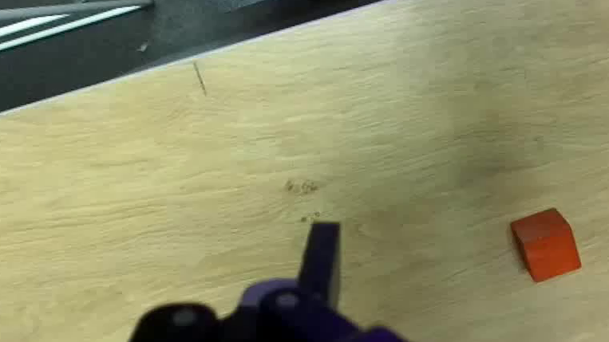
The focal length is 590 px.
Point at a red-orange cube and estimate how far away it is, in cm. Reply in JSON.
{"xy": [543, 233], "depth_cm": 45.4}
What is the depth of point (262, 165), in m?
0.454
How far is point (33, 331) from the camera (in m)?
0.496
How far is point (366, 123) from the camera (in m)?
0.447
